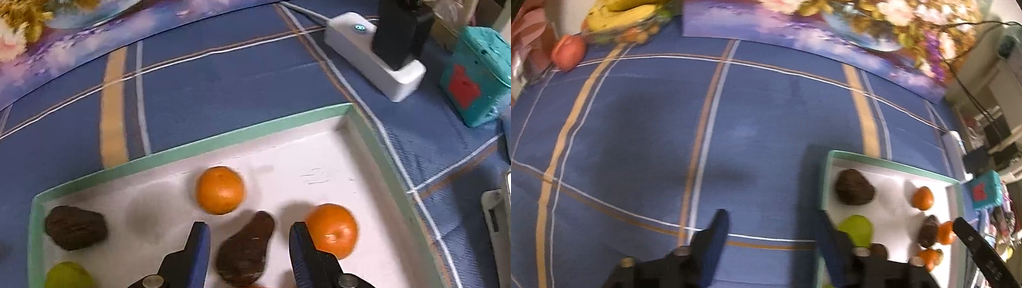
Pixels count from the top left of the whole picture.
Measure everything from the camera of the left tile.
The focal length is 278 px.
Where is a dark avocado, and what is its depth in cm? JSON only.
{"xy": [244, 255], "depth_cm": 15.7}
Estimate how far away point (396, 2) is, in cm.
18.3
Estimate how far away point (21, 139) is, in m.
0.264
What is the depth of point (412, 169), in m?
0.208
